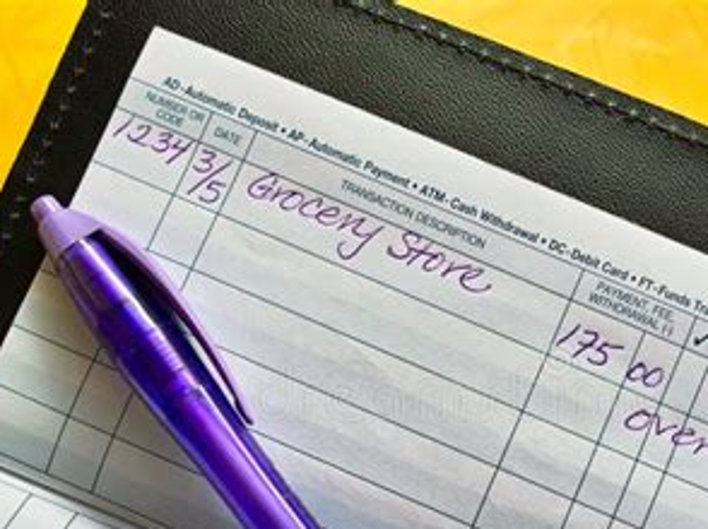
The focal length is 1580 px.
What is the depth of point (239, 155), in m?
0.26
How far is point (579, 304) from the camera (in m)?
0.26
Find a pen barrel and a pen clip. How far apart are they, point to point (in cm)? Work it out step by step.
Pen barrel: at (225, 450), depth ≈ 24.7 cm
Pen clip: at (145, 277), depth ≈ 25.6 cm
Offset in the image plane ≈ 3.1 cm
Depth offset = 25.6 - 24.7 = 0.9 cm
Straight-line distance = √(offset in the image plane² + depth offset²) = √(3.1² + 0.9²) = 3.2 cm
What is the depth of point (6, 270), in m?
0.26
